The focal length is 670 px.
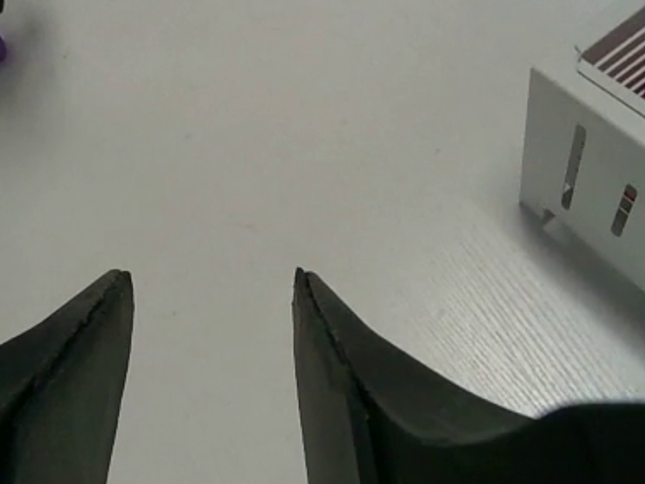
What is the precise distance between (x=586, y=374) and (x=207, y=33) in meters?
0.39

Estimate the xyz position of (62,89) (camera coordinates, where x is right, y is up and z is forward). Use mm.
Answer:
(-230, 135, 564)

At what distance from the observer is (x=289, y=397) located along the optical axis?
0.41 m

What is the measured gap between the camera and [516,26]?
0.49 meters

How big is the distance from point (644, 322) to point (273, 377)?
0.685 feet

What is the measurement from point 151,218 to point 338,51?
19.2 centimetres

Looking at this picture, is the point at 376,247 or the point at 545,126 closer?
the point at 545,126

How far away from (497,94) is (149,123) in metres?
0.26

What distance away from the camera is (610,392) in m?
0.37

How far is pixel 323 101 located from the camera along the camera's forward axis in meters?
0.50

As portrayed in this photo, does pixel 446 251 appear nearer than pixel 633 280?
No

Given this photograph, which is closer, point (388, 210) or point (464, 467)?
point (464, 467)

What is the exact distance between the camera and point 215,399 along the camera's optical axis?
416 mm

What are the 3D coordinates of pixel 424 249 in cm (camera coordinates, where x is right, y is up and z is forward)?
(6.2, -0.4, 42.9)

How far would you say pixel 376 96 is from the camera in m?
0.49

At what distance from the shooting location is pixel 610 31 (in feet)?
1.02

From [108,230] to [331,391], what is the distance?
0.43 meters

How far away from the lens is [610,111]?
0.970 feet

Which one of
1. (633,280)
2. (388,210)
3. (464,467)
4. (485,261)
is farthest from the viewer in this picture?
(388,210)

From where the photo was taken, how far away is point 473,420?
74mm

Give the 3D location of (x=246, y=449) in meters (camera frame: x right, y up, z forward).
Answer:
(-0.046, -0.123, 0.399)

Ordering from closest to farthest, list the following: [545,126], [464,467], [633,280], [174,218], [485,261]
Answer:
[464,467] → [545,126] → [633,280] → [485,261] → [174,218]

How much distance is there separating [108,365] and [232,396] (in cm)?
30.4
